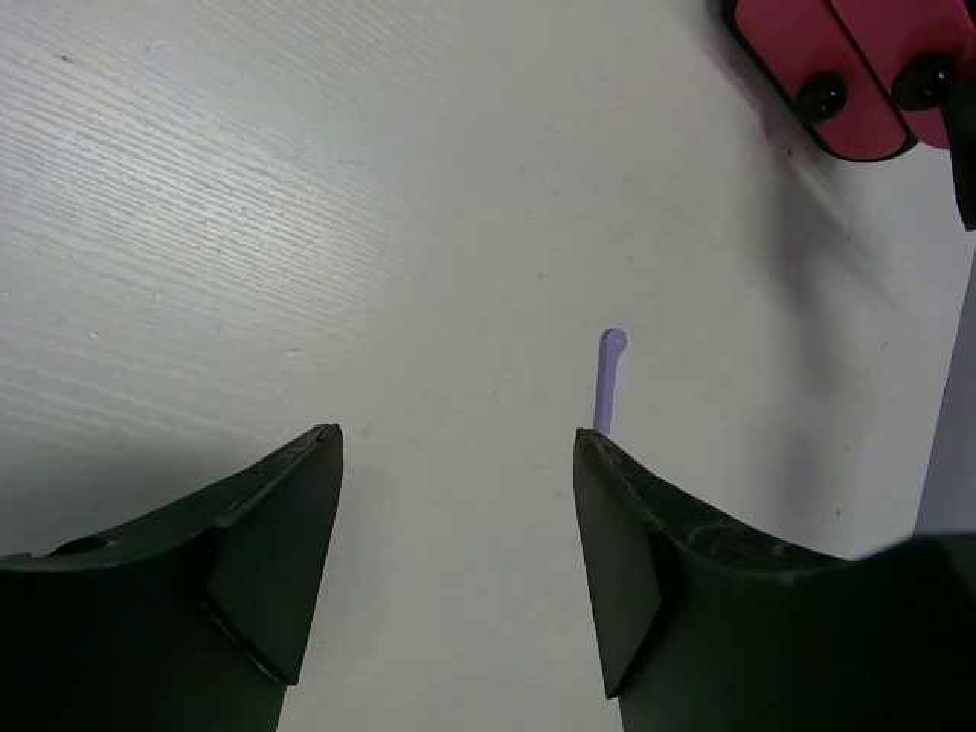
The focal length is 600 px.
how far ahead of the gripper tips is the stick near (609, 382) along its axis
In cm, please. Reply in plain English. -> Approx. 13.5 cm.
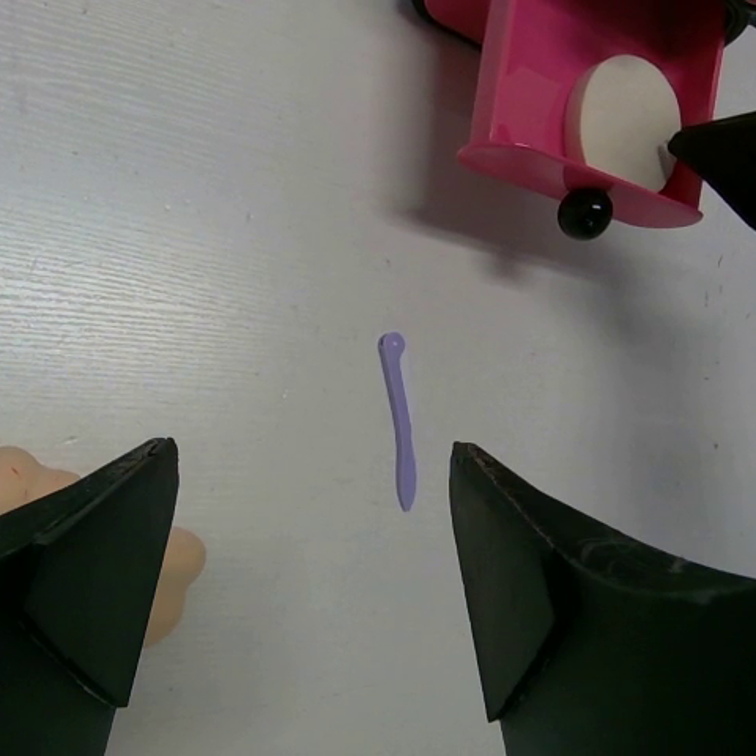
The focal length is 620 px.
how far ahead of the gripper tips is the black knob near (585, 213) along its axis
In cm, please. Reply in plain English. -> Approx. 21.7 cm.
